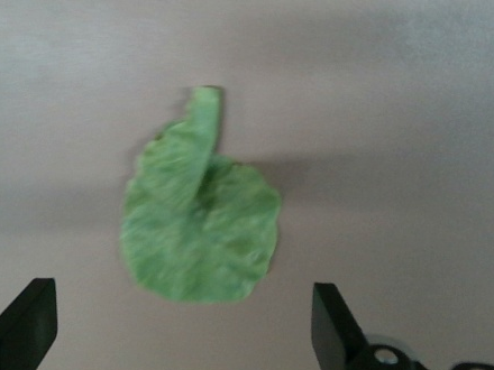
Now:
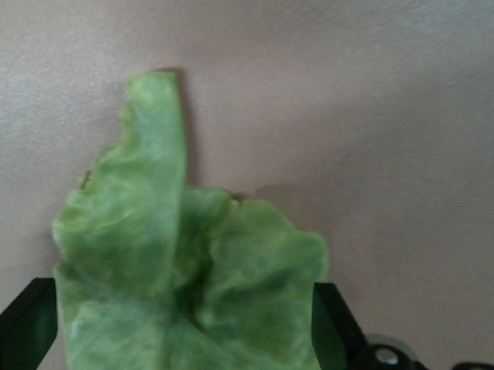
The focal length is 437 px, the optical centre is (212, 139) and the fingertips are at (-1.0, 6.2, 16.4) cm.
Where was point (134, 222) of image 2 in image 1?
[181, 164]
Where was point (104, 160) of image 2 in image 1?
[172, 129]
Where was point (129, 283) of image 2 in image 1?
[168, 198]
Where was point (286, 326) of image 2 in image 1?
[249, 242]
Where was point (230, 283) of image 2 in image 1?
[224, 210]
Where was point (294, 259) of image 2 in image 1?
[261, 203]
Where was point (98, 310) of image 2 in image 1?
[145, 211]
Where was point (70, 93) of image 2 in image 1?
[159, 87]
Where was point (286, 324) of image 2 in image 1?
[249, 241]
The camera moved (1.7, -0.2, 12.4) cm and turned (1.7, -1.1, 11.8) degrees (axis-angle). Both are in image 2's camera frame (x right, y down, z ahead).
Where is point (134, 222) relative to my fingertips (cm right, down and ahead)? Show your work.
Match in image 1: (181, 164)
Lens distortion: small
Corrected for the turn = (181, 164) rotated by (-1.7, 1.1, -11.8) degrees = (196, 182)
Disparity in x = 196 − 134 = 62 px
Pixels from centre = 196 − 212 = -16 px
Depth = (focal length × move right − pixels from centre × move ahead) / disparity = (437 × 1.7 − (-16) × 12.4) / 62 = (742.9 − (-198.4)) / 62 = 941.3 / 62 = 15.2 cm
Right of the camera = (x − centre x) × depth / focal length = (134 − 212) × 15.2 / 437 = -2.7 cm
Down from the camera = (y − centre y) × depth / focal length = (222 − 139) × 15.2 / 437 = 2.9 cm
From the fingertips = (right, down, depth) − fingertips = (-2.7, 2.9, 15.2) − (-1.0, 6.2, 16.4) = (-1.7, -3.3, -1.2) cm
Between the fingers? no
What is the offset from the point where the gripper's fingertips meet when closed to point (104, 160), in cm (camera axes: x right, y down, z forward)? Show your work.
Match in image 1: (172, 129)
Lens distortion: small
Corrected for the turn = (172, 129) rotated by (-1.7, 1.1, -11.8) degrees = (181, 149)
Disparity in x = 181 − 104 = 77 px
Pixels from centre = 181 − 212 = -31 px
Depth = (focal length × move right − pixels from centre × move ahead) / disparity = (437 × 1.7 − (-31) × 12.4) / 77 = (742.9 − (-384.4)) / 77 = 1127.3 / 77 = 14.6 cm
Right of the camera = (x − centre x) × depth / focal length = (104 − 212) × 14.6 / 437 = -3.6 cm
Down from the camera = (y − centre y) × depth / focal length = (160 − 139) × 14.6 / 437 = 0.7 cm
From the fingertips = (right, down, depth) − fingertips = (-3.6, 0.7, 14.6) − (-1.0, 6.2, 16.4) = (-2.6, -5.5, -1.8) cm
Between the fingers? no
